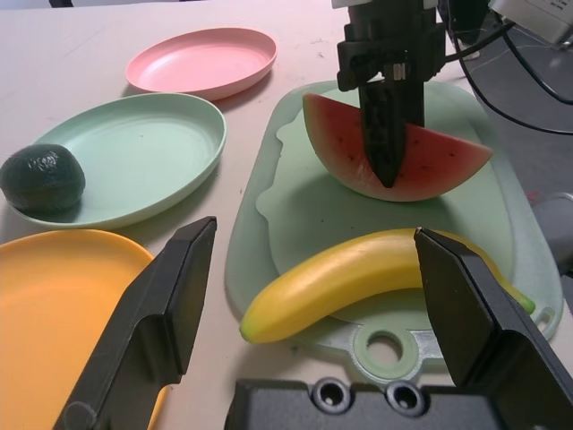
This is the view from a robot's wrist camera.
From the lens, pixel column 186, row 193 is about 28 centimetres away.
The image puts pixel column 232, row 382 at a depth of 19 centimetres.
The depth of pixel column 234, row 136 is 36 centimetres.
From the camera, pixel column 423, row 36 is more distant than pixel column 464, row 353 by 10 centimetres.
